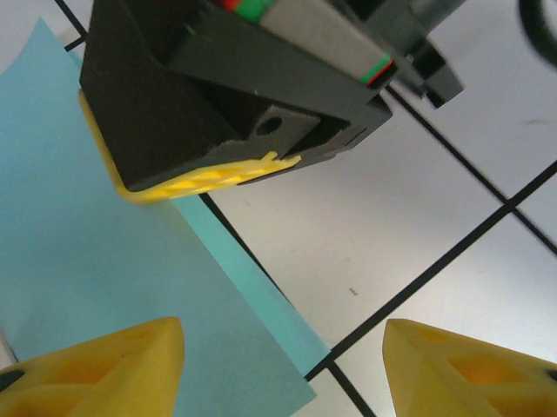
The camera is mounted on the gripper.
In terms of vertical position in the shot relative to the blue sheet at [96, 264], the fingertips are further down.
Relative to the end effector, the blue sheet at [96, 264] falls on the left.
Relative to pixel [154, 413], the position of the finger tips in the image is higher.
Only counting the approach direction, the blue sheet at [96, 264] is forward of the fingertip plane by 54 mm.
